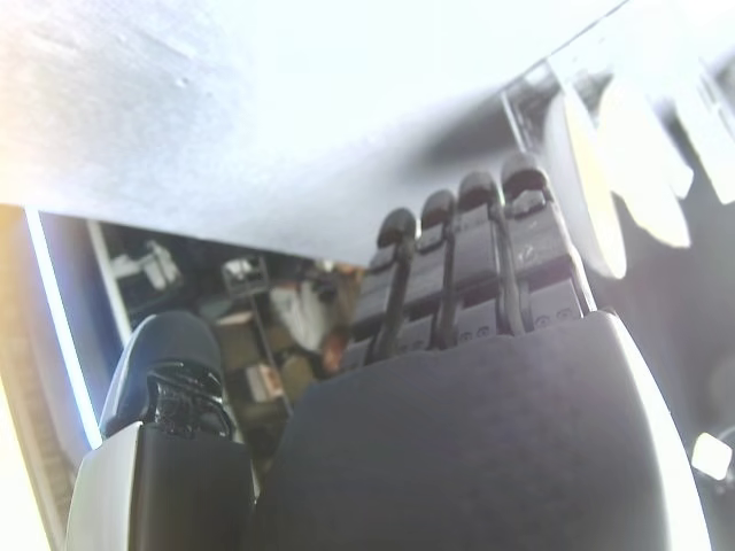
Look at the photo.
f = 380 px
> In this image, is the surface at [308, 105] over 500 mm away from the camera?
No.
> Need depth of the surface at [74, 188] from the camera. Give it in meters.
0.240 m.
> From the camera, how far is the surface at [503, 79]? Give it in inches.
Around 12.3 in.
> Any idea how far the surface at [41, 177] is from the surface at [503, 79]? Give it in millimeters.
approx 332 mm
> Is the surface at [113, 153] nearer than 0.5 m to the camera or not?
Yes.
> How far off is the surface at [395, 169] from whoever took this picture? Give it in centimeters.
About 40.2 cm from the camera.
